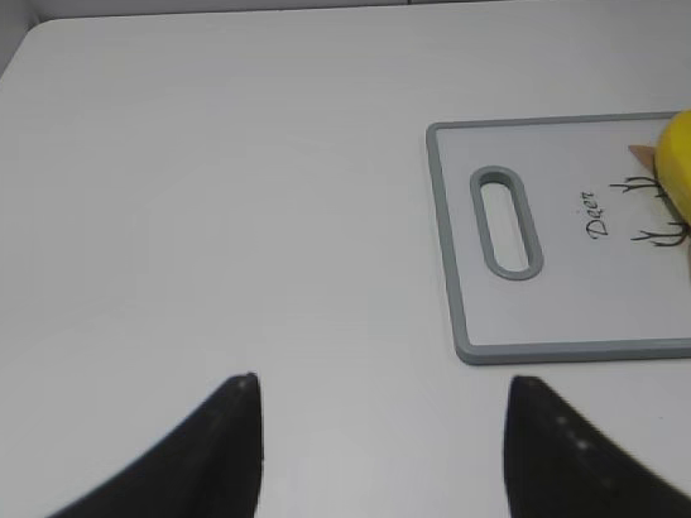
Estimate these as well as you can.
Checking the board at <570, 313> against the point at <565, 68>, the one with less depth is the board at <570, 313>.
Checking the point at <345, 248> against the point at <238, 489>, the one with less depth is the point at <238, 489>.
Checking the point at <258, 243> against the point at <342, 421>, the one with less depth is the point at <342, 421>.
